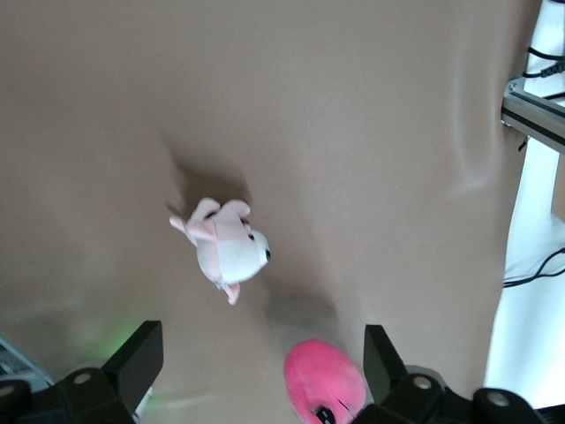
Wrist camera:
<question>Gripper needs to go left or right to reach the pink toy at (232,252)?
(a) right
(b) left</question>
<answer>(b)</answer>
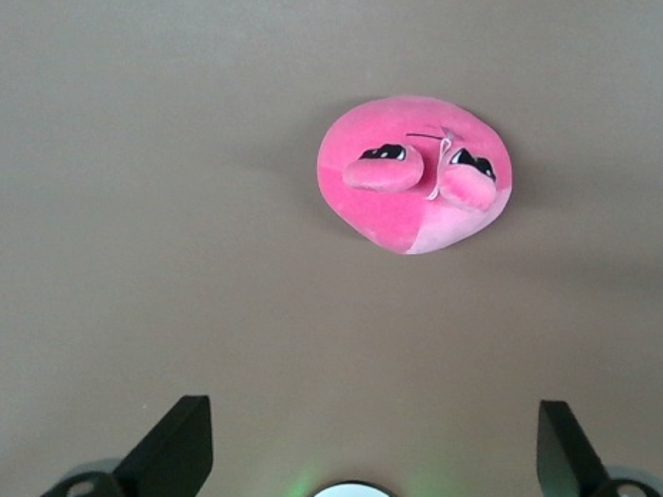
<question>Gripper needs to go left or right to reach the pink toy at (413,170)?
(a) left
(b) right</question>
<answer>(b)</answer>
